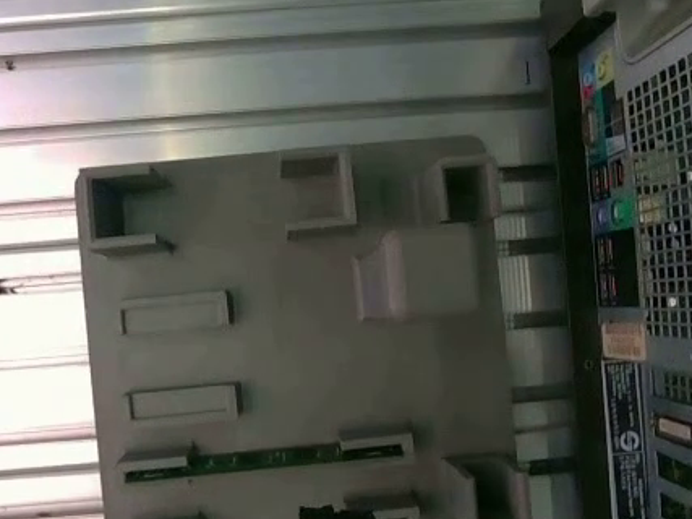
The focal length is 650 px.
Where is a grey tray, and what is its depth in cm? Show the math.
Location: (266, 234)
Endpoints: (91, 371), (506, 332)
Size in the image = √((506 − 91)² + (371 − 332)²) = 417 px
Physical size ≈ 21.7 cm
Depth = focal length × physical size / size in the image = 650 × 21.7 / 417 = 33.8 cm
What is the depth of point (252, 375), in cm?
33.2
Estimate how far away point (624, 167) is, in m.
0.293
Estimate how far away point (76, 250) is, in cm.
33.9
